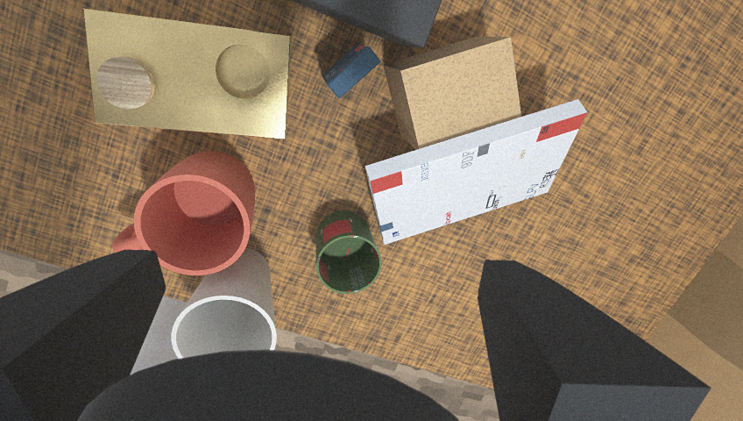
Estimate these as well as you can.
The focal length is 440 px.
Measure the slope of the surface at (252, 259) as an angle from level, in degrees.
84°

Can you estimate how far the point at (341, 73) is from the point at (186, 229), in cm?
17.3 centimetres

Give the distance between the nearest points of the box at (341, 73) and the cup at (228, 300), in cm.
14.3 centimetres

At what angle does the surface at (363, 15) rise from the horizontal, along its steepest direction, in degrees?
1°

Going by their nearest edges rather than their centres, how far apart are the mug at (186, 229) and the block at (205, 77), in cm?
2.2 centimetres

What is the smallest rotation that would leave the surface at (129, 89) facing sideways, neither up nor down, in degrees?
90°

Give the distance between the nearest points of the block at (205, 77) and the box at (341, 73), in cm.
2.4 centimetres

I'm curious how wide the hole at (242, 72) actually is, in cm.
3.3 centimetres

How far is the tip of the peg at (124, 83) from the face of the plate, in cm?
0.7 centimetres

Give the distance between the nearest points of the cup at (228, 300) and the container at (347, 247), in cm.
3.8 centimetres

